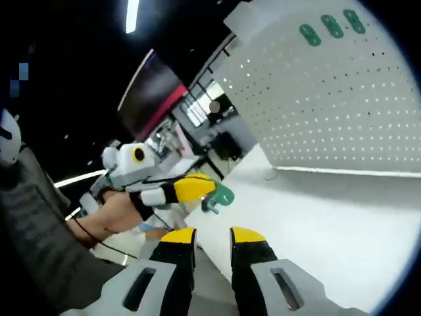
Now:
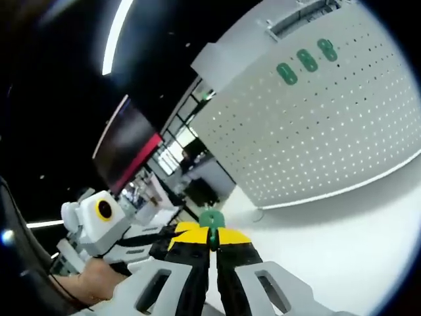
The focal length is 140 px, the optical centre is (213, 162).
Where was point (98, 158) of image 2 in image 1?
[123, 109]
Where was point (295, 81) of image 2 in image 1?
[318, 44]
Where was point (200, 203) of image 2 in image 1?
[224, 157]
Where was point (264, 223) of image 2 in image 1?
[276, 183]
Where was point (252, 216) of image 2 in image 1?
[265, 174]
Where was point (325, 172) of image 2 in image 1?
[342, 145]
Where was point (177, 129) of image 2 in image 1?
[208, 82]
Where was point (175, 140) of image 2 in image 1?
[206, 93]
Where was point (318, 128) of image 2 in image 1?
[340, 97]
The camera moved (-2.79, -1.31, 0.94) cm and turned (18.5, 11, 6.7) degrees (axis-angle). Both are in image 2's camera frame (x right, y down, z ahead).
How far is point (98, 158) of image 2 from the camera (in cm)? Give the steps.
In image 1: (123, 109)
Lens distortion: too large to triangulate
Estimated depth ≈ 71.4 cm
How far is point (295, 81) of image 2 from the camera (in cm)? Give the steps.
In image 1: (318, 44)
Lens distortion: too large to triangulate
Estimated depth ≈ 19.0 cm
